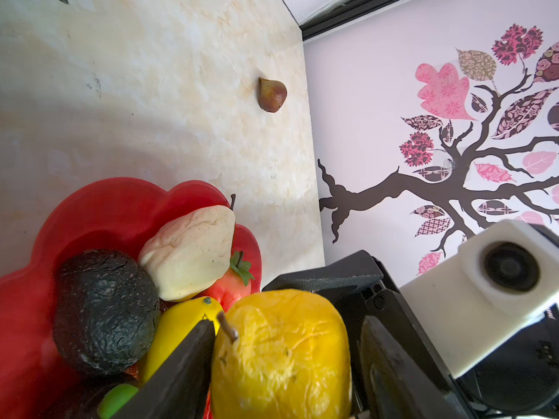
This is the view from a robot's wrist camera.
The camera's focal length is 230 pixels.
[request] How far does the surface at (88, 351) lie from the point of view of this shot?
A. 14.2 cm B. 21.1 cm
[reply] A.
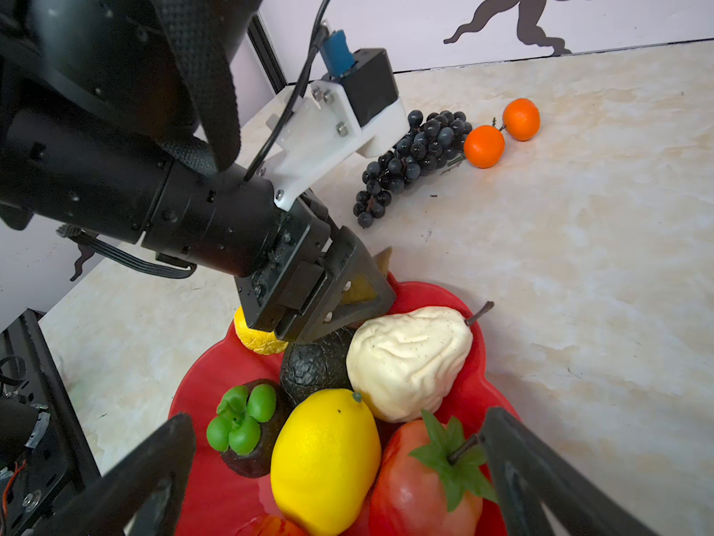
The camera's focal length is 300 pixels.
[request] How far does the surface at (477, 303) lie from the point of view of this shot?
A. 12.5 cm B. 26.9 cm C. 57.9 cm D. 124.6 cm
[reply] B.
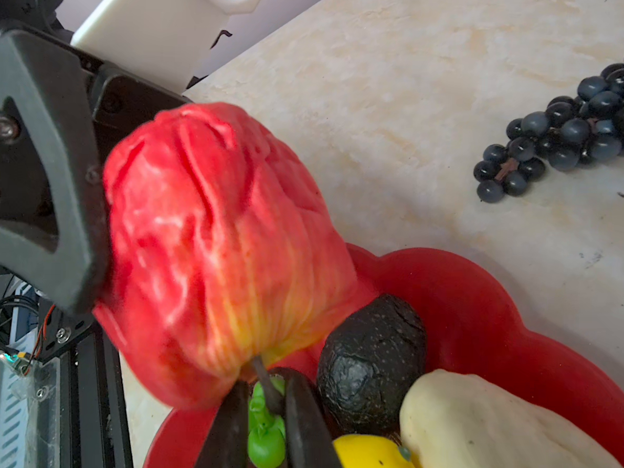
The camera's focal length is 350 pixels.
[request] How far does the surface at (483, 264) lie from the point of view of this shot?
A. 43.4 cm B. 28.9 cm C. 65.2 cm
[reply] B.
